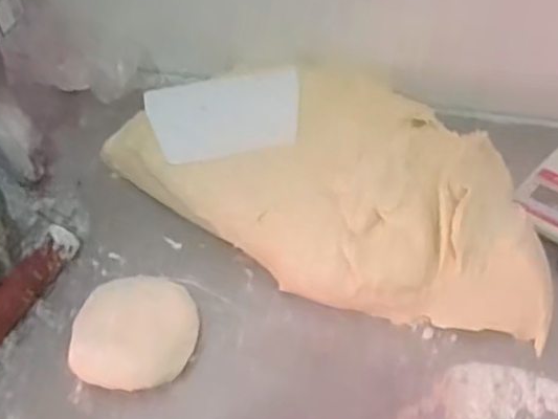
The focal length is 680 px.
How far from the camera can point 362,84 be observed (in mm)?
708

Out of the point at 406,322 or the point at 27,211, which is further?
the point at 27,211

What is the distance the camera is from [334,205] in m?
0.585

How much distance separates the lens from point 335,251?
1.871ft

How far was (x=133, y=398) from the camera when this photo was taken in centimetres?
54.1

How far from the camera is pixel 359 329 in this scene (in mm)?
575

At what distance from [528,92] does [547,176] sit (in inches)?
4.65

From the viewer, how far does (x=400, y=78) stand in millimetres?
720

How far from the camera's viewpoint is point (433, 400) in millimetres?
539

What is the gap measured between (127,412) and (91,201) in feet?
0.730

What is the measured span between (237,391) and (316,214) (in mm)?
162

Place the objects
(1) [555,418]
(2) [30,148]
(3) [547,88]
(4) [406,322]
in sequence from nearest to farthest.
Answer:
(1) [555,418] < (4) [406,322] < (2) [30,148] < (3) [547,88]

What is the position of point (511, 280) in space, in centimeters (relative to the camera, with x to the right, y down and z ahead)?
(19.3, 5.9, 55.8)

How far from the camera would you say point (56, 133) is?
73.7 cm

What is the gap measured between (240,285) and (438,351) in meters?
0.181

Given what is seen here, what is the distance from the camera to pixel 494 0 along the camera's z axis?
27.52 inches

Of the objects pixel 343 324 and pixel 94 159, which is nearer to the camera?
pixel 343 324

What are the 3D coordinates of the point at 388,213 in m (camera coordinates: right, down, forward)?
(0.093, 0.003, 0.571)

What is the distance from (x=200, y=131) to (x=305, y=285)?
7.18 inches

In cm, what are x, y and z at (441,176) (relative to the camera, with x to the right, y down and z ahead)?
(14.4, -2.9, 59.7)

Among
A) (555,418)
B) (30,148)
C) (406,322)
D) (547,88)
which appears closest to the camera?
(555,418)

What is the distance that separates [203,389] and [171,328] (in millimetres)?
56

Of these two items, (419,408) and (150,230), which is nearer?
(419,408)
